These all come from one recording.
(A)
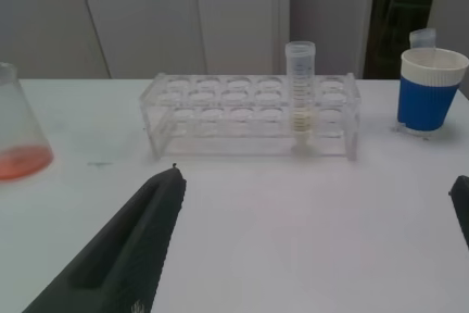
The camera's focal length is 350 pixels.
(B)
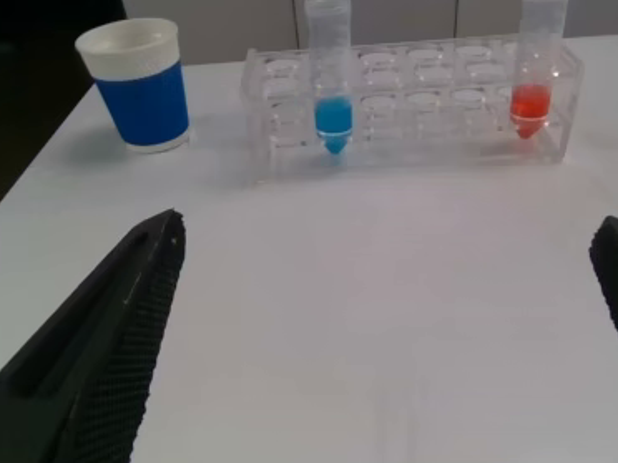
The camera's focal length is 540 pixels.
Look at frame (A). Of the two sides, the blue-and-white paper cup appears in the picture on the right.
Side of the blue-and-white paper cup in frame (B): left.
